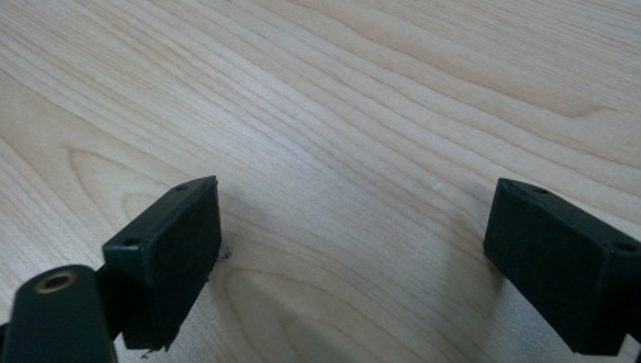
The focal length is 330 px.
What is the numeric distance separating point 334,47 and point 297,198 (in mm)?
73

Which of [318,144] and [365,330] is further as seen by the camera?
[318,144]

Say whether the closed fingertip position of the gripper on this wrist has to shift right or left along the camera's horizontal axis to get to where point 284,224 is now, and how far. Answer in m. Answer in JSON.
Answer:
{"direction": "left", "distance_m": 0.020}

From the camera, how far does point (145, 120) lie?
12.5cm

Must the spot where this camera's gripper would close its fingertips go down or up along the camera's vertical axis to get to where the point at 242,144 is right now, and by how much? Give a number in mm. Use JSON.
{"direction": "up", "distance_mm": 20}

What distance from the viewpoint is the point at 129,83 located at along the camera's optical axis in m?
0.133

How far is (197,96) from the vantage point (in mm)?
130

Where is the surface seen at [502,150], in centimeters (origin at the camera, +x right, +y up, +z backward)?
(6.5, 1.1, -11.7)

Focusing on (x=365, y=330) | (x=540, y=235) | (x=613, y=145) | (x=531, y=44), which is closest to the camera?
(x=540, y=235)

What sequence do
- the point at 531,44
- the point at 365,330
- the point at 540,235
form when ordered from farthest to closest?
the point at 531,44
the point at 365,330
the point at 540,235

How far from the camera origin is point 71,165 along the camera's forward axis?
116 mm

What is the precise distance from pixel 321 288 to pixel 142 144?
0.083 metres

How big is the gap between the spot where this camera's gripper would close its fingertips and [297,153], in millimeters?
24

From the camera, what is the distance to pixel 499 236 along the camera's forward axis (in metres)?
0.084

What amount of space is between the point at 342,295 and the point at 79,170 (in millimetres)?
101

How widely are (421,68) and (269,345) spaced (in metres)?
0.116

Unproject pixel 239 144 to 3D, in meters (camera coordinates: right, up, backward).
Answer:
(-0.029, 0.013, -0.119)

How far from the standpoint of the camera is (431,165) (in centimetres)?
11.4

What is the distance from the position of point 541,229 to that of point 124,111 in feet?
0.463

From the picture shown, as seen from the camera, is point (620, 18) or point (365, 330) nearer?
point (365, 330)

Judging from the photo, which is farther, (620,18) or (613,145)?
(620,18)

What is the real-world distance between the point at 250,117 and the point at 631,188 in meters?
0.134

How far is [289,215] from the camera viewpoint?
0.107 metres

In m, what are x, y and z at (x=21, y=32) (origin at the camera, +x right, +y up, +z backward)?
(-0.135, 0.067, -0.148)

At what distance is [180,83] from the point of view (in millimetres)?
133

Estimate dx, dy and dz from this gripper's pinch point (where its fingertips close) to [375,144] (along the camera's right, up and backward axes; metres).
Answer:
(0.011, 0.020, -0.006)

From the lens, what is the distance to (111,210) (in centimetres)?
10.8
